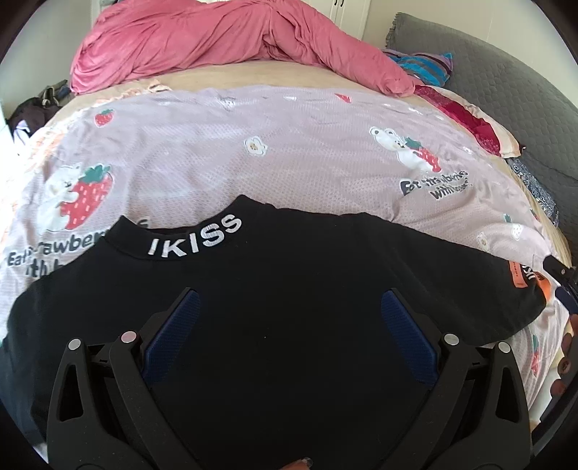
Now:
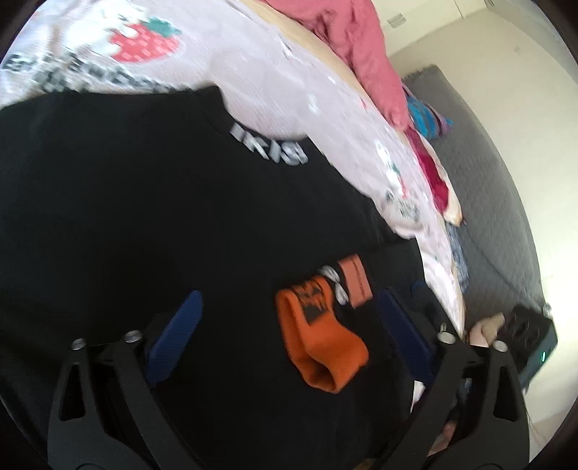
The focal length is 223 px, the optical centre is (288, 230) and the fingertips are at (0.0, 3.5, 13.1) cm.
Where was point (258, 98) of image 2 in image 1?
[185, 186]
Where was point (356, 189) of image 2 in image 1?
[336, 214]
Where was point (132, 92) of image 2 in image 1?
[81, 253]
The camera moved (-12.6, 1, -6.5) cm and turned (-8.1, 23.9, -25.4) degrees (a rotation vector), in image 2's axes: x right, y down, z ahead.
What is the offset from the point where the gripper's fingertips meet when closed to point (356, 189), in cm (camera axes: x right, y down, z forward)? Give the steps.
Same point in image 1: (336, 214)
Lens distortion: small
Corrected for the turn = (336, 214) rotated by (8.1, -23.9, 25.4) degrees = (254, 184)
Shift in x = 254 - 356 = -102 px
Pixels from centre = 254 - 288 = -34 px
Depth = (focal length · move right - pixels from centre · move ahead) / shift = (223 · (-12.6) - (-34) · (-6.5)) / (-102) = (-2809.8 - 221) / (-102) = -3030.8 / (-102) = 29.7 cm
Right of the camera ≈ 9.4 cm
Down from the camera ≈ -5.7 cm
Offset = (right, down, depth) - fingertips = (9.4, -5.7, 29.7) - (0.0, 3.5, 13.1) = (9.4, -9.2, 16.6) cm
If I closed now, would that point be between the fingertips? no
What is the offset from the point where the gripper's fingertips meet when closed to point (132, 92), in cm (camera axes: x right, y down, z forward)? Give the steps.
Same point in image 1: (81, 253)
Lens distortion: too large to triangulate
Estimated depth ≈ 12.1 cm
Right of the camera ≈ -12.7 cm
Down from the camera ≈ -11.2 cm
Offset = (right, down, depth) - fingertips = (-12.7, -11.2, 12.1) - (0.0, 3.5, 13.1) = (-12.7, -14.7, -1.0) cm
If I closed now, would that point be between the fingertips? no
